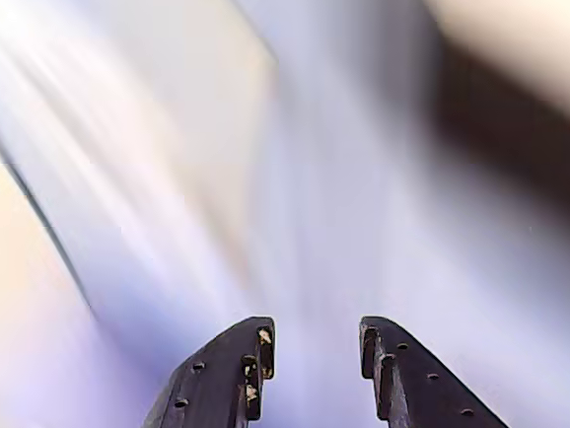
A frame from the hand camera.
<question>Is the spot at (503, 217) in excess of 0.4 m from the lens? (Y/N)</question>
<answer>N</answer>
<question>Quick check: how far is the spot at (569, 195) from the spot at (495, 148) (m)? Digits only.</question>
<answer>0.029</answer>
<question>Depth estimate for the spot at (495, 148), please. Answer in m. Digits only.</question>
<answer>0.216</answer>
